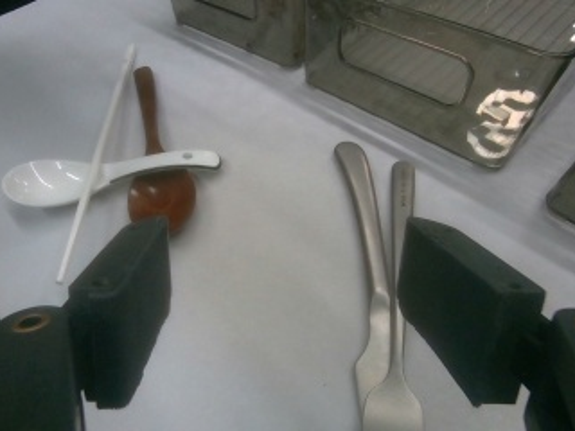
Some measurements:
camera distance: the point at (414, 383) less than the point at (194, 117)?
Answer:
Yes.
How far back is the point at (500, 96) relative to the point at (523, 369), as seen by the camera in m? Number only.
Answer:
0.137
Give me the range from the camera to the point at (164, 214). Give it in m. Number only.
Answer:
0.213
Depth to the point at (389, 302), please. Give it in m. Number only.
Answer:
0.192
